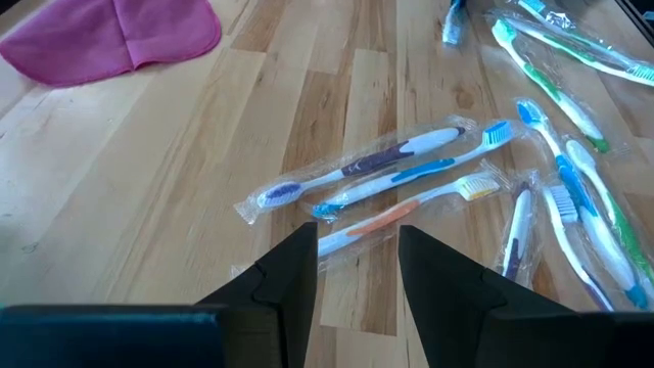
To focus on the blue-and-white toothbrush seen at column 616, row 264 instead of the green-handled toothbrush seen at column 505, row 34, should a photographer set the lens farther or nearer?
Nearer

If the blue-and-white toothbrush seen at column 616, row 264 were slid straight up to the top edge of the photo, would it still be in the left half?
No

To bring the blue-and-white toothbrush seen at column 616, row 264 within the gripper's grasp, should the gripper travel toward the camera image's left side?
No

